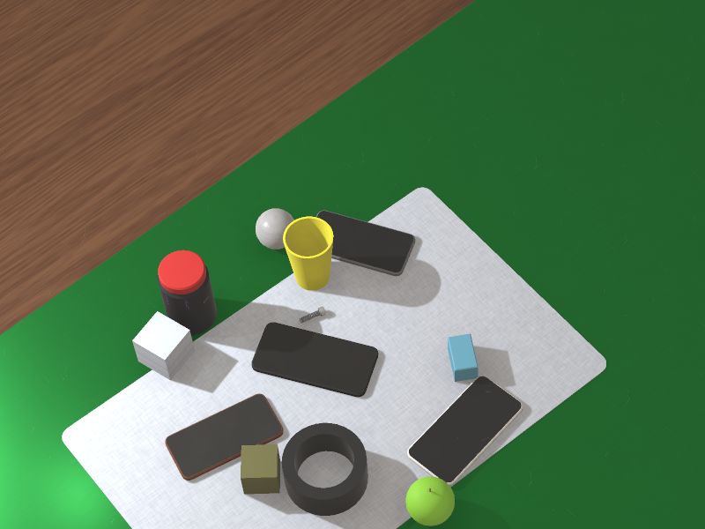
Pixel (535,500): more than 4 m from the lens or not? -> no
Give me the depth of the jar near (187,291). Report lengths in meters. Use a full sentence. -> Seen from the camera, the jar near (187,291) lies at a depth of 2.25 m.
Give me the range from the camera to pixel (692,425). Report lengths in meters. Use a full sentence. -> As far as I can tell, pixel (692,425) is 2.24 m from the camera.
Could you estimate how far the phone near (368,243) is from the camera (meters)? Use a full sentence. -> The distance from the camera to the phone near (368,243) is 2.41 m.
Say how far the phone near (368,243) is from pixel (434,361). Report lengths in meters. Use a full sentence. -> Pixel (434,361) lies at a distance from the phone near (368,243) of about 0.21 m.
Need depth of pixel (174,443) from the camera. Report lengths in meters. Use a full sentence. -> Pixel (174,443) has a depth from the camera of 2.25 m.
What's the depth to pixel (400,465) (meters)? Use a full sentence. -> Relative to the camera, pixel (400,465) sits at a depth of 2.22 m.
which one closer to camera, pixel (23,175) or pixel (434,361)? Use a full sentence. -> Between pixel (23,175) and pixel (434,361), the one that comes first in depth is pixel (434,361).
